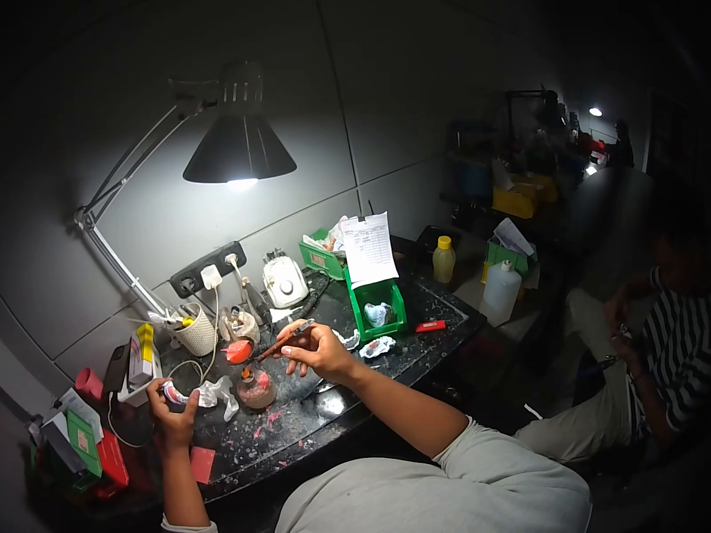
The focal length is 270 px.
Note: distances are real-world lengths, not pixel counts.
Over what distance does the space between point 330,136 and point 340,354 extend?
0.60m

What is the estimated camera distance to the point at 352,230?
1.974ft

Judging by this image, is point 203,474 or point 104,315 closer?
point 203,474

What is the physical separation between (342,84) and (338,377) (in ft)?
2.51

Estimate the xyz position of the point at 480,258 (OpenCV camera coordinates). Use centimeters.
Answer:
(49.1, -3.8, 99.8)

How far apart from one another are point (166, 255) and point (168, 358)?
0.29 meters

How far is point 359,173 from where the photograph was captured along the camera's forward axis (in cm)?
83.8

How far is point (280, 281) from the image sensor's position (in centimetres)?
67.6

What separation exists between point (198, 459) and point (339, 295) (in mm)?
551

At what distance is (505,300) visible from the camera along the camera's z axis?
0.67m

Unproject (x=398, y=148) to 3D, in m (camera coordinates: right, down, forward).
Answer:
(0.157, -0.419, 0.899)

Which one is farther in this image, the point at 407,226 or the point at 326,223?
the point at 407,226

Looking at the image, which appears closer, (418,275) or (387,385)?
(387,385)

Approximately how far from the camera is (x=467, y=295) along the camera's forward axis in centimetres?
84.9

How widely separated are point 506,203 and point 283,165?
0.82 m

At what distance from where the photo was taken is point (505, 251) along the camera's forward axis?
763 mm

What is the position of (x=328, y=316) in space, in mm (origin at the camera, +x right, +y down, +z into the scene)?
(-62, 119, 641)

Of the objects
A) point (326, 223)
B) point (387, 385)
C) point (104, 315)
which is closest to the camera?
point (387, 385)

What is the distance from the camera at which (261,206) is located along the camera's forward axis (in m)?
0.68

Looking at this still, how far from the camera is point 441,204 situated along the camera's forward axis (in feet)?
3.78

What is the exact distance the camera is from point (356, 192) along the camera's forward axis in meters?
0.86

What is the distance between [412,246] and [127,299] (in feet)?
3.09

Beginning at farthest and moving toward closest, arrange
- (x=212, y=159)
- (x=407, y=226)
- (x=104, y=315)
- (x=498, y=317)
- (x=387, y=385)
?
(x=407, y=226), (x=498, y=317), (x=104, y=315), (x=387, y=385), (x=212, y=159)
